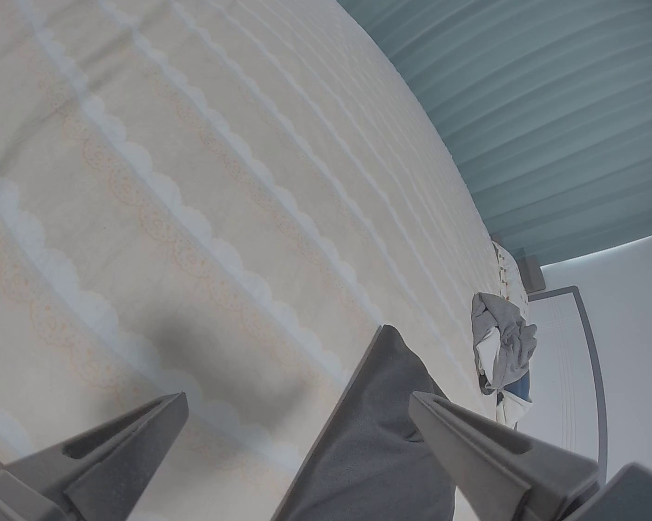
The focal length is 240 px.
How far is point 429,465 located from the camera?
0.218m

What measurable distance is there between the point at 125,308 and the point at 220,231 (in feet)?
0.244

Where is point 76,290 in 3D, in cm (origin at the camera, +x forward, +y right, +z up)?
(7.8, -11.7, -1.2)

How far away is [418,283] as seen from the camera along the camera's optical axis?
0.335 meters

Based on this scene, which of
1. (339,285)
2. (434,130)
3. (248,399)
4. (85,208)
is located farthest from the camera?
(434,130)

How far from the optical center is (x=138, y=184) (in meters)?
0.114

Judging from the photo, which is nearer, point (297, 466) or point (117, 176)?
point (117, 176)

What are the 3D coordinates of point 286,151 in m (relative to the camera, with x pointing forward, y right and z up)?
(0.216, -0.035, 0.103)

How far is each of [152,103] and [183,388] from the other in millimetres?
192

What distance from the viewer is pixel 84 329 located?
0.249ft

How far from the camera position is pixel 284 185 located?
201 mm

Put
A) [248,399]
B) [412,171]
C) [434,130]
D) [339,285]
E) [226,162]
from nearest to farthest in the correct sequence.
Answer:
[248,399] < [226,162] < [339,285] < [412,171] < [434,130]

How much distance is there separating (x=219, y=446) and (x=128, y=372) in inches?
2.54

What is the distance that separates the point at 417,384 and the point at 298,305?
0.514ft

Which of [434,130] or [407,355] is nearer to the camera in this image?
[407,355]

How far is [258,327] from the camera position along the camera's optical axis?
0.480 ft

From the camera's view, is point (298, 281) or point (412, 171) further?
point (412, 171)

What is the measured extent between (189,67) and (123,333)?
0.221 metres

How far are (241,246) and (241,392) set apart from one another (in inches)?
3.68

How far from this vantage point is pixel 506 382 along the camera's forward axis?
0.446m

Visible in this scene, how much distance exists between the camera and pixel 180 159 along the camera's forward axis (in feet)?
0.455

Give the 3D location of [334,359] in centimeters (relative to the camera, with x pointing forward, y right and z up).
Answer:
(18.5, 0.8, -7.9)

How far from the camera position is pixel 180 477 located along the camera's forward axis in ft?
0.269
